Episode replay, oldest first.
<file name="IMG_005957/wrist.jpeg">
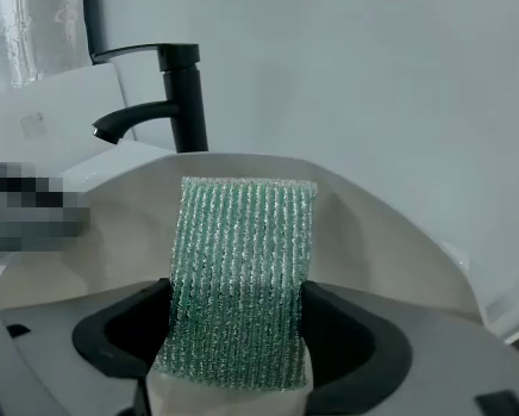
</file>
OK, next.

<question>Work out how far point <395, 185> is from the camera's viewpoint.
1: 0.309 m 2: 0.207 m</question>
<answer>2</answer>
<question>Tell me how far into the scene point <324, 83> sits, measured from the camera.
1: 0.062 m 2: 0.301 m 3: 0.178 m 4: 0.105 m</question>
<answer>3</answer>
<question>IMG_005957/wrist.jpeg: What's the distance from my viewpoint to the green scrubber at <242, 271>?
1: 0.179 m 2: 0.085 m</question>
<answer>2</answer>
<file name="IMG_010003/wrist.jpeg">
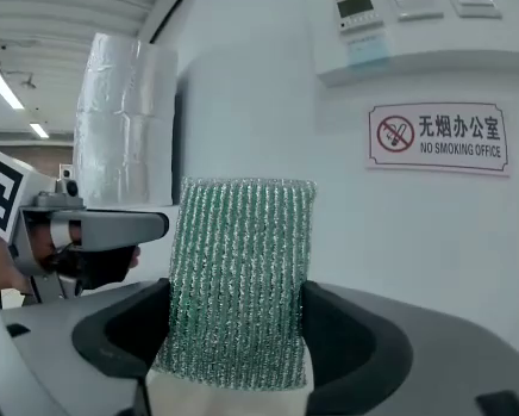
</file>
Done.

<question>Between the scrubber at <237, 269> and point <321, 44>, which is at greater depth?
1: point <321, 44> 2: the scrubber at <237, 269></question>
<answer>1</answer>
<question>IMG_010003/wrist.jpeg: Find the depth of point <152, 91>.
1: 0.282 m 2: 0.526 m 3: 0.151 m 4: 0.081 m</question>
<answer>2</answer>
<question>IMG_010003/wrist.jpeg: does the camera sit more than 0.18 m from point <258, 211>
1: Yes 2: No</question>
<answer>2</answer>
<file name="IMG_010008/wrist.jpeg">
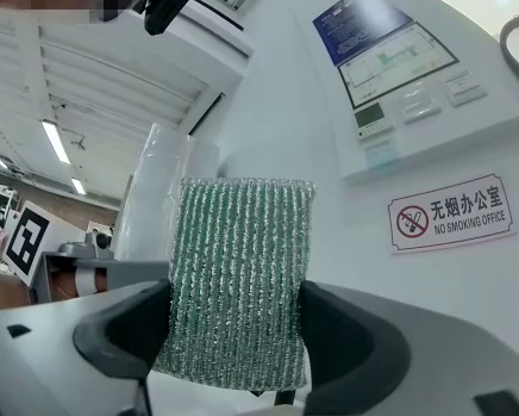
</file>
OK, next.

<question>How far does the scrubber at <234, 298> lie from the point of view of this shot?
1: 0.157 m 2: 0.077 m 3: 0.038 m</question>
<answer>2</answer>
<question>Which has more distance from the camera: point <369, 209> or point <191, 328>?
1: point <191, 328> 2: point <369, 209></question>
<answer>2</answer>
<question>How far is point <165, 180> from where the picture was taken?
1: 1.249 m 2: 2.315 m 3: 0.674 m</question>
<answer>3</answer>
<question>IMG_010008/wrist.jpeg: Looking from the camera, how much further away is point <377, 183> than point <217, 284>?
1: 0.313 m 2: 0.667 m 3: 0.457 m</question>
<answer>1</answer>
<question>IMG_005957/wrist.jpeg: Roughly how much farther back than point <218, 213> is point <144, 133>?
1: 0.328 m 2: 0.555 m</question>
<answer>1</answer>
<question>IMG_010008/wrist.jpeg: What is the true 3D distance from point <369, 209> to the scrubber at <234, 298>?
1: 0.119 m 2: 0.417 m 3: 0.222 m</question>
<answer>2</answer>
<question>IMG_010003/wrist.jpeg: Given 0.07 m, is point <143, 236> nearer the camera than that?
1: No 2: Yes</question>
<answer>1</answer>
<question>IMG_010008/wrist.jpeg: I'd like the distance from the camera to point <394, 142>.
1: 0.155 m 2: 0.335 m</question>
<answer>2</answer>
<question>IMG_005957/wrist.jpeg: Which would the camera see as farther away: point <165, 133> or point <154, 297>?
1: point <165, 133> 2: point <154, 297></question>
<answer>1</answer>
